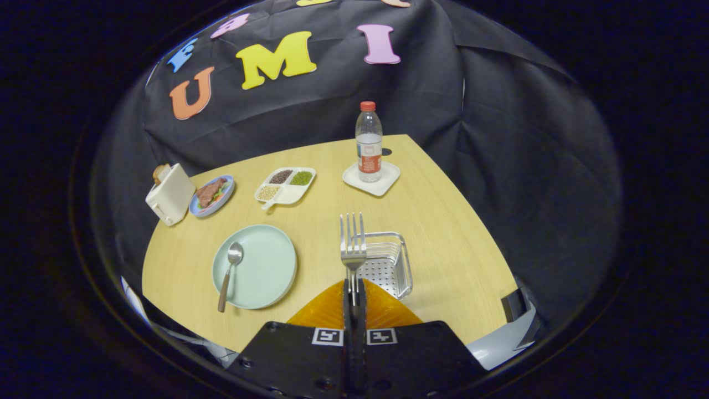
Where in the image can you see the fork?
(353, 244)

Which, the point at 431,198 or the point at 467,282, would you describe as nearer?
the point at 467,282

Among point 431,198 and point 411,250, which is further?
point 431,198

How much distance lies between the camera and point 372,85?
654 mm

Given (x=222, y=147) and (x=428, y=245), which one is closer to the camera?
(x=428, y=245)

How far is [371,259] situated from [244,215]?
1.202 ft

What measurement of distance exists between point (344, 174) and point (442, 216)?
0.29 meters

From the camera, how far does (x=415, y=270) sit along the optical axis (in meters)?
0.28

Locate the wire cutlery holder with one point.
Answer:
(388, 263)

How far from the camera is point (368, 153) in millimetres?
399

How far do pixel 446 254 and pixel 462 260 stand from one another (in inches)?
1.46

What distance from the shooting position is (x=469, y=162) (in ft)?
2.73

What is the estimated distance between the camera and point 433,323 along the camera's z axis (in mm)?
62

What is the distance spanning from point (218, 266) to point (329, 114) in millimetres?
805

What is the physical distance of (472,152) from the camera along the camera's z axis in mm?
781

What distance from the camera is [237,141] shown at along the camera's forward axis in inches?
27.23

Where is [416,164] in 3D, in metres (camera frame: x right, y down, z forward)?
(0.179, -0.142, 0.532)

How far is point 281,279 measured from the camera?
0.889ft

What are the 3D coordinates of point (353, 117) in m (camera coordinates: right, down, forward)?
(-0.028, -0.477, 0.768)
